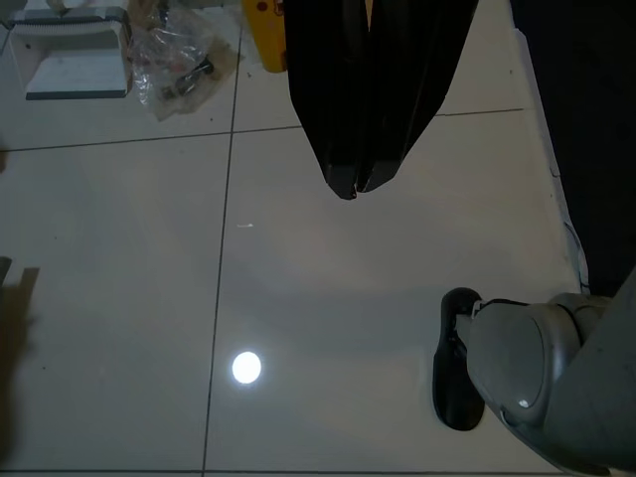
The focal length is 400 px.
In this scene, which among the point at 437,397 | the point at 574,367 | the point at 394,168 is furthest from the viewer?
the point at 437,397

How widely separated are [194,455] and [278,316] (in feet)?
0.741

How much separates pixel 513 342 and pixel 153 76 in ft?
2.461

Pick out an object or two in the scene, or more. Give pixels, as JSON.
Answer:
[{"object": "floor tiles", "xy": [298, 298]}]

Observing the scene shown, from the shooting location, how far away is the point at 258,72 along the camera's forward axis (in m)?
0.759

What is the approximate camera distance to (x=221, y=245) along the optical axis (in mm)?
659

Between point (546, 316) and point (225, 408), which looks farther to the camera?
point (225, 408)

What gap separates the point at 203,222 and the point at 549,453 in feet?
1.864

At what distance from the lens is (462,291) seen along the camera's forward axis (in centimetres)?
56.9

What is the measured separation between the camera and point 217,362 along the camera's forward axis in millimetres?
606

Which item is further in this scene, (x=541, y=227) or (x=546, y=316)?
(x=541, y=227)

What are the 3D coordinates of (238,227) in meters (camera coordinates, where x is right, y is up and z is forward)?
(-0.133, 0.010, 0.665)

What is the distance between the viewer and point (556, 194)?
64.2cm

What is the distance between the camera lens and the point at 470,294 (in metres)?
0.568

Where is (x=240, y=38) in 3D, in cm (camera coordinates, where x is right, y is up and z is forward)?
(-15.1, 37.9, 78.0)

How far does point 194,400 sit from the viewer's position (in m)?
0.591

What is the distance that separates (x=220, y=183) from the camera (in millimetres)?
690

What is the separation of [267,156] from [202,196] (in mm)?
131
